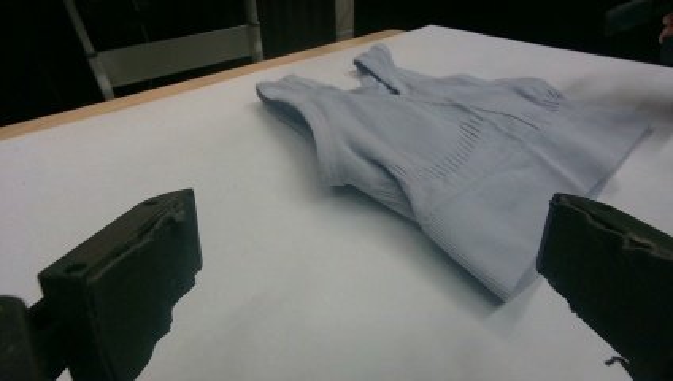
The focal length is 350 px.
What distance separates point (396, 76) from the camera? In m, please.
0.43 m

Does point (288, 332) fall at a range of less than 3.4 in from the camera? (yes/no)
no

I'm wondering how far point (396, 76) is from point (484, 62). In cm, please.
18 cm

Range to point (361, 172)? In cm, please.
23 cm

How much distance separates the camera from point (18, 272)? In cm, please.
20 cm

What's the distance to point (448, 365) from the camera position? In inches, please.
6 in

